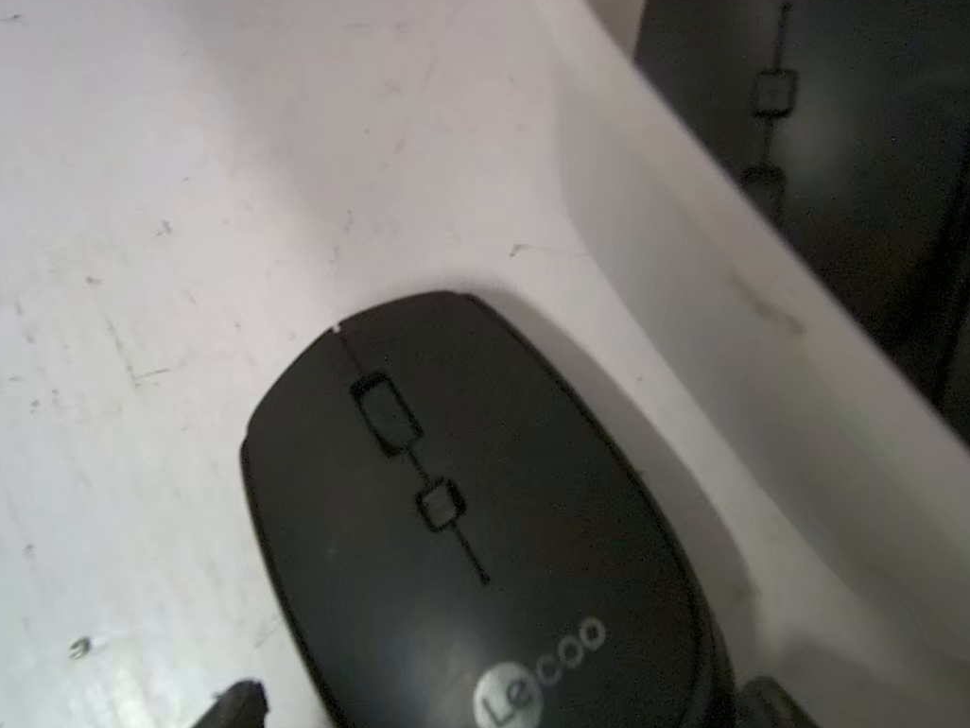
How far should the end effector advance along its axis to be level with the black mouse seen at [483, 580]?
I'd say 6 mm.
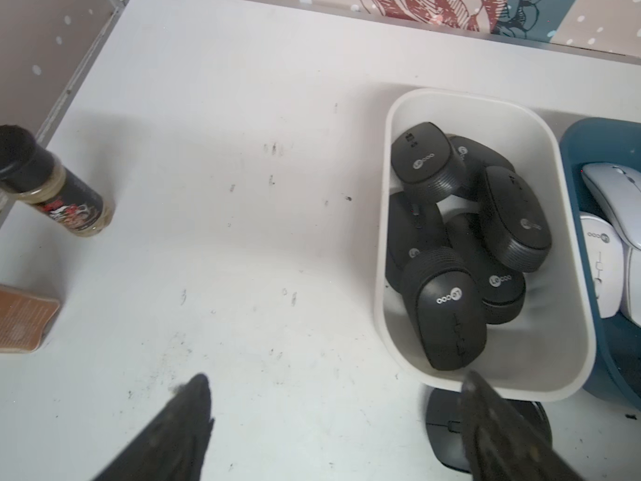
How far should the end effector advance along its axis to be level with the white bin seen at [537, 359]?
I'd say 115 mm.
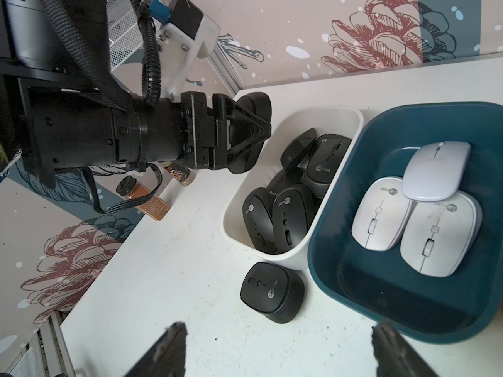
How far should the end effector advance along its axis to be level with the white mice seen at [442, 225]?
I'd say 158 mm.
